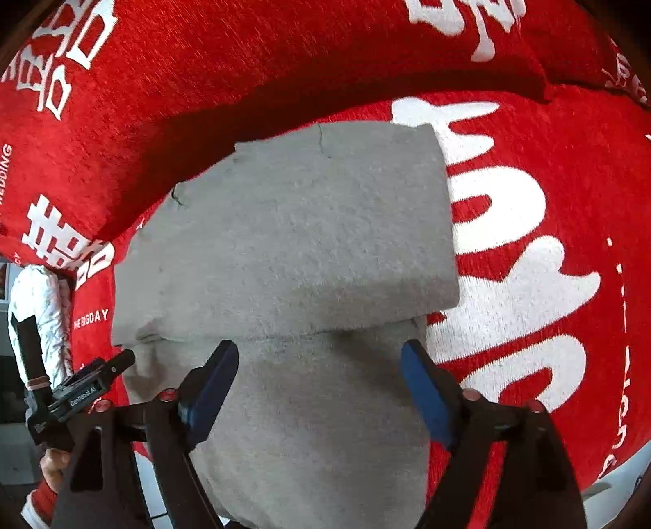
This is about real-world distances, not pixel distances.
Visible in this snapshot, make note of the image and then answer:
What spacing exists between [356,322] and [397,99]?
0.687ft

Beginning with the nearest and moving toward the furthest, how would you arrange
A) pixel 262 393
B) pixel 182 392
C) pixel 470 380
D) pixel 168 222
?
pixel 182 392
pixel 470 380
pixel 262 393
pixel 168 222

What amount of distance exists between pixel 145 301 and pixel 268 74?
0.31 meters

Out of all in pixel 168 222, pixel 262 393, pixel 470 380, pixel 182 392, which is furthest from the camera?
pixel 168 222

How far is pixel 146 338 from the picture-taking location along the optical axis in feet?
0.83

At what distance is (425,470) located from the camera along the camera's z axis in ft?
0.38

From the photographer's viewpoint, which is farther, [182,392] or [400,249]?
[400,249]

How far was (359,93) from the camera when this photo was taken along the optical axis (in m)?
0.21

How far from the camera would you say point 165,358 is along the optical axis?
0.765ft

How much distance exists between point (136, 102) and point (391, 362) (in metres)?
0.33

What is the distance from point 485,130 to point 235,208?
244 mm

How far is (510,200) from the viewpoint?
144mm

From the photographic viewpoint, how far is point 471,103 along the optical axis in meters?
0.17

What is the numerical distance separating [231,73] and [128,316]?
1.172 feet

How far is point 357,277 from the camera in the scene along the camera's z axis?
16.6 centimetres

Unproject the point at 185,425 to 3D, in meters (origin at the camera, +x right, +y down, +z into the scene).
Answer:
(-0.045, 0.052, 0.060)

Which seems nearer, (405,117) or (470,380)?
(470,380)

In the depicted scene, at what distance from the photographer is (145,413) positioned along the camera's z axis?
55 mm

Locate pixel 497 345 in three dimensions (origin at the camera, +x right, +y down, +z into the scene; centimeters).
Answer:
(10.8, 5.0, 12.5)

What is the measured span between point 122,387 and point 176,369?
0.23 meters

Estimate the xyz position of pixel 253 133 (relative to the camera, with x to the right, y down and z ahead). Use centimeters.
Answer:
(-7.8, -14.5, 24.2)

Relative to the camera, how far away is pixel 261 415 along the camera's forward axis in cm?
16.8
